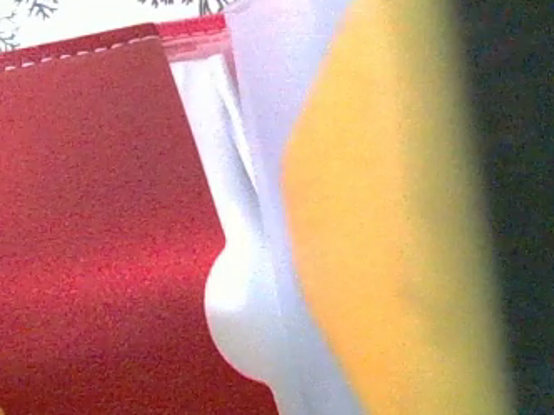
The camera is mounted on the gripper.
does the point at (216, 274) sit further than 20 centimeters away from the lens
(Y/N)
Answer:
N
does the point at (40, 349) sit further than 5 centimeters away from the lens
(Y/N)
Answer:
Y
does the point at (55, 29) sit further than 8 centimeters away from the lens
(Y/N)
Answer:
Y
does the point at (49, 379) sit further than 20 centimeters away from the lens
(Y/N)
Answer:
N
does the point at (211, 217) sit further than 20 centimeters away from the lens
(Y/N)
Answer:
N
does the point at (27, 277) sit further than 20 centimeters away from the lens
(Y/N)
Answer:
N
